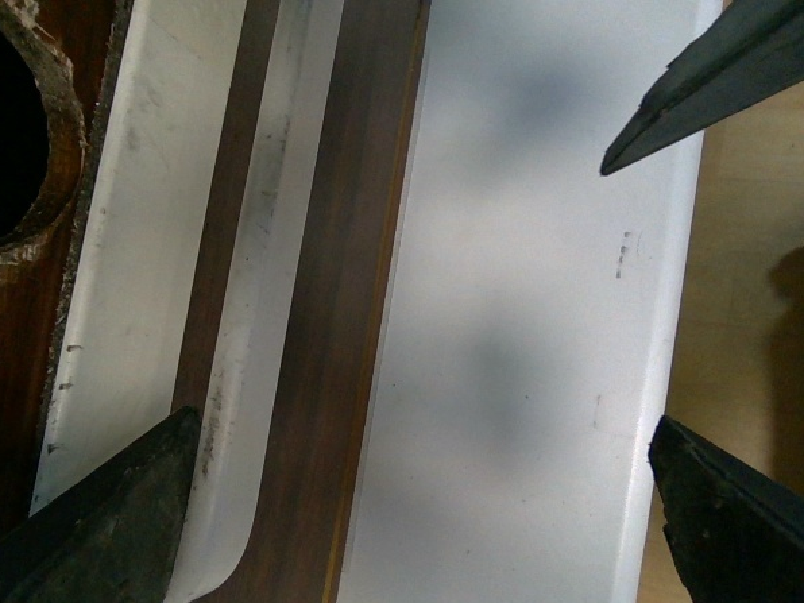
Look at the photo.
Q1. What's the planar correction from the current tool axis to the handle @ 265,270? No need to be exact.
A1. 0.03 m left, 0.03 m up

